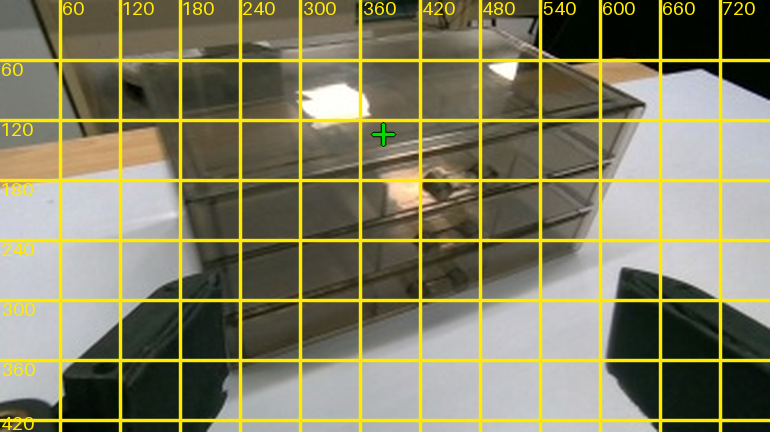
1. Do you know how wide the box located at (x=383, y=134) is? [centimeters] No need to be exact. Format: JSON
{"result_cm": 16}
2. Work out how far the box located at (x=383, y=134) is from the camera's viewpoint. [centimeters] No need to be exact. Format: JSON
{"result_cm": 21}
